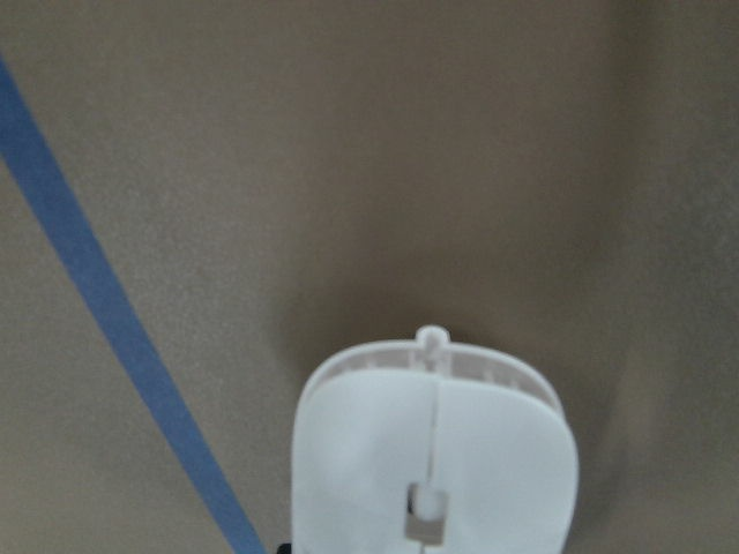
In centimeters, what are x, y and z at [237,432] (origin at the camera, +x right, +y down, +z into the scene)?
(-3.7, 4.3, 15.0)

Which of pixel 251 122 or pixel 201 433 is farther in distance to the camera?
pixel 201 433

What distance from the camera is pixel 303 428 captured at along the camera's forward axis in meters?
0.12

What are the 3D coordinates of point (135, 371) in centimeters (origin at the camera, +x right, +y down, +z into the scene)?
(-6.1, 2.4, 14.0)

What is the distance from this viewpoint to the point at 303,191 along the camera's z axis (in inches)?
4.31

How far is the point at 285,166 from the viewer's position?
10.7 cm

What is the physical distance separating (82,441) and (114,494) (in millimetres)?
25

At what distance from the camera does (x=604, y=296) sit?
0.385ft

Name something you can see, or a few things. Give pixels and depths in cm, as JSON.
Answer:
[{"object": "small glossy white oval mouse", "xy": [433, 463], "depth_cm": 12.3}]

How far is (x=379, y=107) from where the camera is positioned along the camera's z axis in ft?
0.33

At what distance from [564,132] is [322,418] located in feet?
0.26

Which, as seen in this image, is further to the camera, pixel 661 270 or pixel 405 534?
pixel 405 534

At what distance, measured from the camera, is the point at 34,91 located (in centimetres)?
10.2

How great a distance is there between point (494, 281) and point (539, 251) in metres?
0.01

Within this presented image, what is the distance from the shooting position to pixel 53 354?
0.14 m

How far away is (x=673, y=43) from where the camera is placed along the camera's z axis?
0.09 metres

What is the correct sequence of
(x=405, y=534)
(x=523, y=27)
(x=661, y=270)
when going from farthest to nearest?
(x=405, y=534) → (x=661, y=270) → (x=523, y=27)

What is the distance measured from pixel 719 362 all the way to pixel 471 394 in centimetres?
6.1
